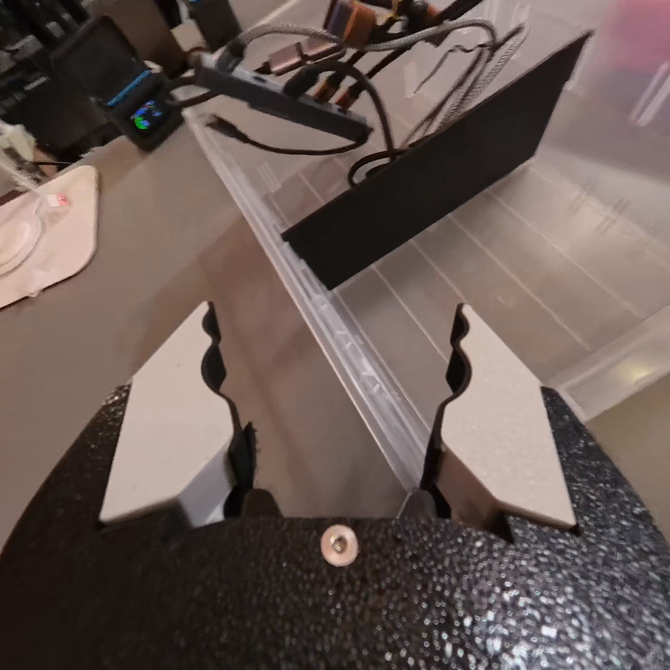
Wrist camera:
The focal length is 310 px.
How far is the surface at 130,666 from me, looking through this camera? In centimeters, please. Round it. About 4 centimeters.
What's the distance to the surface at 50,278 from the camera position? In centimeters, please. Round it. About 33 centimeters.
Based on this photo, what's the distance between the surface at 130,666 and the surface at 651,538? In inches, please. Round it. About 3 inches.
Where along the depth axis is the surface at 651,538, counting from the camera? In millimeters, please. About 55 millimeters.
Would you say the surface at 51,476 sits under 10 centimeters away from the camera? Yep.
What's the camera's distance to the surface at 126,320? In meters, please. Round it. About 0.29 meters.
